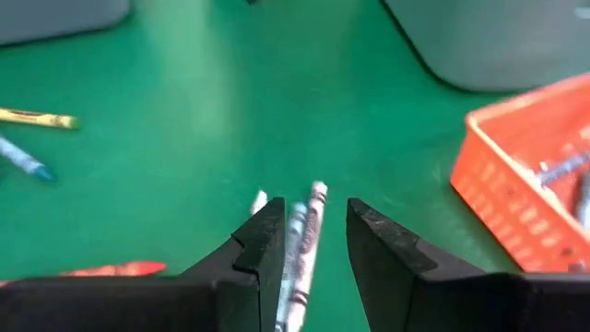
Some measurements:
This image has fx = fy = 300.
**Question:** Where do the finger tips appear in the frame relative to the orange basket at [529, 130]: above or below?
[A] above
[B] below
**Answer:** B

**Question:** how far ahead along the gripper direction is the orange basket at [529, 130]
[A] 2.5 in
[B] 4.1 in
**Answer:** B

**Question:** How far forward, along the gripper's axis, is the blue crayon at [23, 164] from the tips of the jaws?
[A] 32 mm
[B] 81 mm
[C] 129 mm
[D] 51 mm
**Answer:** B

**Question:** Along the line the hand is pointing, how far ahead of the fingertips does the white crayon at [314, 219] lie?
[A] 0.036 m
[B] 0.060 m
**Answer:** B

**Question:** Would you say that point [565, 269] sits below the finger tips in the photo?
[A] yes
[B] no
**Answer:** A

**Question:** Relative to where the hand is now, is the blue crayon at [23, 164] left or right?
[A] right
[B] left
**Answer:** B

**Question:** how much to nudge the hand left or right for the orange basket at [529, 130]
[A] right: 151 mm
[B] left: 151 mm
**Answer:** A

